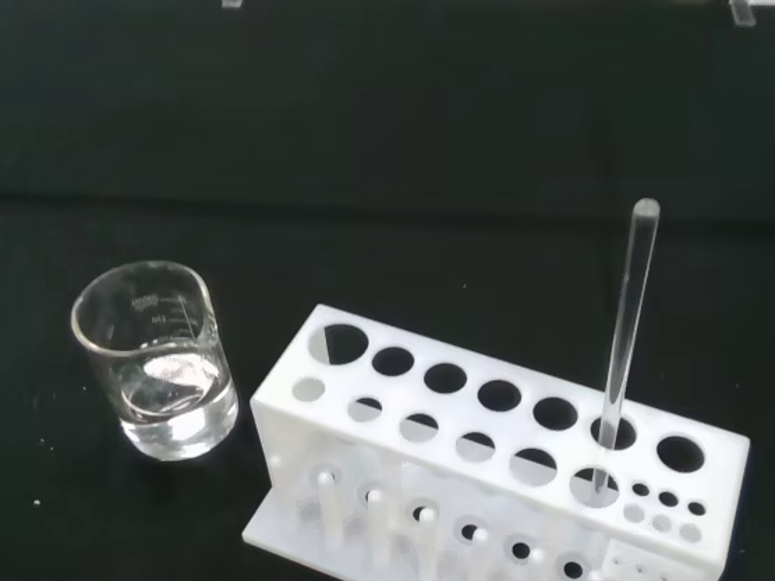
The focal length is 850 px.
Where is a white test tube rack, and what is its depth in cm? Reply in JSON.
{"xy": [502, 481], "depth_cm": 37.8}
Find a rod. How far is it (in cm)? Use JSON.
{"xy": [623, 350], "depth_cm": 32.2}
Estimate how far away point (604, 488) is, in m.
0.407
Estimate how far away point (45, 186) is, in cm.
65.5
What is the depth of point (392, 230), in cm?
62.5
